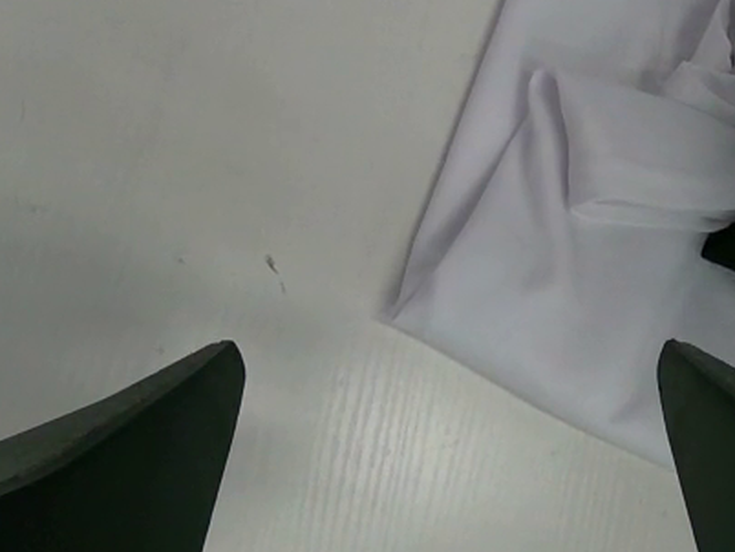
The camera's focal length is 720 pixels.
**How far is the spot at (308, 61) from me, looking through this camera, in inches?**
approximately 11.8 inches

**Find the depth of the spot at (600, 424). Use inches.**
approximately 12.4 inches

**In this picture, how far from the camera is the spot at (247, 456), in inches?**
approximately 11.0 inches

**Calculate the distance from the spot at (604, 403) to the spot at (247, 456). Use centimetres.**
approximately 15.7 centimetres

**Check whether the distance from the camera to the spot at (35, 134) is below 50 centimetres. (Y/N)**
Y

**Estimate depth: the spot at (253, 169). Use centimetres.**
approximately 29.1 centimetres

